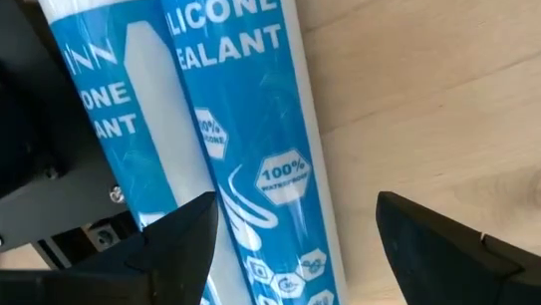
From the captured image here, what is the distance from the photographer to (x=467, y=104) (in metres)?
0.142

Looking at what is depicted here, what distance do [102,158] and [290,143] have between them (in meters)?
0.098

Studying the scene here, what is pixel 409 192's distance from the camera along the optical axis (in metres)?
0.163

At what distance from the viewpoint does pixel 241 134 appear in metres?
0.114

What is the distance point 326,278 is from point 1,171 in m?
0.147

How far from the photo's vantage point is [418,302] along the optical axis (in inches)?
3.35

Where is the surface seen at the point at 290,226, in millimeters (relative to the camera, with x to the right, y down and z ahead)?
(8, 29, 126)

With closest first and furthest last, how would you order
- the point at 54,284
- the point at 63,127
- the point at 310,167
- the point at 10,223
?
1. the point at 54,284
2. the point at 310,167
3. the point at 63,127
4. the point at 10,223

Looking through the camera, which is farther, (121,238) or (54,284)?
(121,238)

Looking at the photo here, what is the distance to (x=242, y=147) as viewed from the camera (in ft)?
0.380

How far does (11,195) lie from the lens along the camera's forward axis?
16.9 cm

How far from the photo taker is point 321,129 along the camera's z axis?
0.158 meters

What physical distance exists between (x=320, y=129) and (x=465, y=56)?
6.7 centimetres

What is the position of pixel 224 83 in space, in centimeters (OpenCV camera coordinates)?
(-1.5, -2.3, 10.7)

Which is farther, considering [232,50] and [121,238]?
[232,50]

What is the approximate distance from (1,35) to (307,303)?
0.178 meters

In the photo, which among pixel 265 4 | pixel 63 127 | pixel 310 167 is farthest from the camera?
pixel 63 127

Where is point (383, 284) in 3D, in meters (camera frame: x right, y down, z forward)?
(0.065, 0.076, 0.188)

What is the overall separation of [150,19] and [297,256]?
105mm

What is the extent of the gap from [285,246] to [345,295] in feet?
0.153

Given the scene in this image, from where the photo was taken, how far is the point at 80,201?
0.168 m

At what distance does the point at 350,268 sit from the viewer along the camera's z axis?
0.615 feet

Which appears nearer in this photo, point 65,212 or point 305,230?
point 305,230
